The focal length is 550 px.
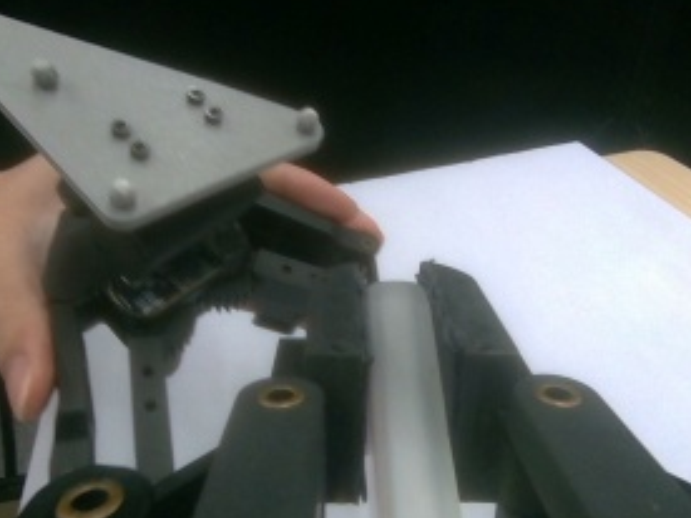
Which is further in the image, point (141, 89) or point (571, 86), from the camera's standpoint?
point (571, 86)

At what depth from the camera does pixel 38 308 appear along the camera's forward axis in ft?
0.52

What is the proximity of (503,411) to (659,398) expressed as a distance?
0.28 meters

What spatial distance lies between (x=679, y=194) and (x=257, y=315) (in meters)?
0.47

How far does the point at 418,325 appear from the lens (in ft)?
0.31

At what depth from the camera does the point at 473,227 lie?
1.477 ft

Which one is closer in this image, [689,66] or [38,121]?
[38,121]

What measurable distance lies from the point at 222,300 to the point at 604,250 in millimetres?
334

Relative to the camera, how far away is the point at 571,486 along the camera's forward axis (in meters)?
0.06

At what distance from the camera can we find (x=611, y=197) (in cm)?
48.0

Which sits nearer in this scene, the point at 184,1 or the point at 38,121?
the point at 38,121

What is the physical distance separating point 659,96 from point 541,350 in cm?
128.4

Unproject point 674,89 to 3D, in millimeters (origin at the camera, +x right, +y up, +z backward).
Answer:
(787, 406, -1314)

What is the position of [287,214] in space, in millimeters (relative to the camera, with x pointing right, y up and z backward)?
(-21, 16, -197)

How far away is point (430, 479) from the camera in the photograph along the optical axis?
0.07m

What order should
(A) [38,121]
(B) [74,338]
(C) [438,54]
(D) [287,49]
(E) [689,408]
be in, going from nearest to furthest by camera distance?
1. (A) [38,121]
2. (B) [74,338]
3. (E) [689,408]
4. (D) [287,49]
5. (C) [438,54]

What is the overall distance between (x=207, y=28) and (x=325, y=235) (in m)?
0.74

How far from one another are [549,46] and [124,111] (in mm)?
1296

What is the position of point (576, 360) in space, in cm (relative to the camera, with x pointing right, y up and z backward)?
(14.0, -6.2, -33.0)

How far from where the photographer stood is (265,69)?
0.90 m

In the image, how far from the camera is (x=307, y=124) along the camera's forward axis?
150 mm

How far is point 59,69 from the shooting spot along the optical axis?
0.430 feet

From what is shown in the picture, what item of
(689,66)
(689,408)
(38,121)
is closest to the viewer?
(38,121)
